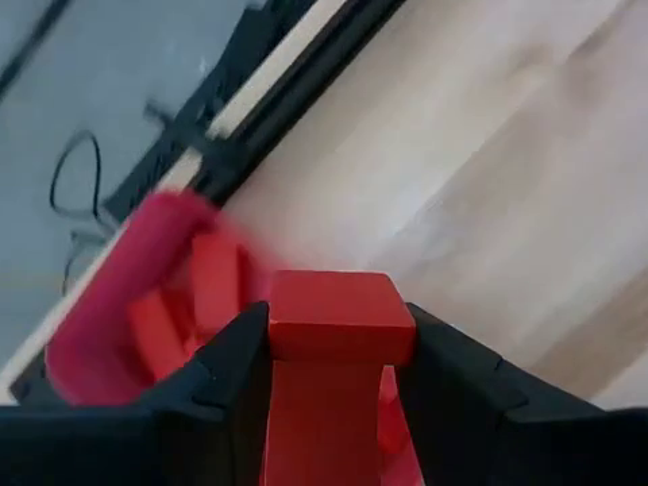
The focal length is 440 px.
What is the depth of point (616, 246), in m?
0.224
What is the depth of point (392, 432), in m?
0.228
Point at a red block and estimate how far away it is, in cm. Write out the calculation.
Pixel: (340, 317)
Edge pixels: (271, 315), (412, 319)
Size in pixels = sqrt((412 - 271)^2 + (319 - 315)^2) = 141 px
Physical size ≈ 2.9 cm
Depth = focal length * physical size / size in pixels = 440 * 2.9 / 141 = 9.0 cm
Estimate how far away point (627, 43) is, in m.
0.229
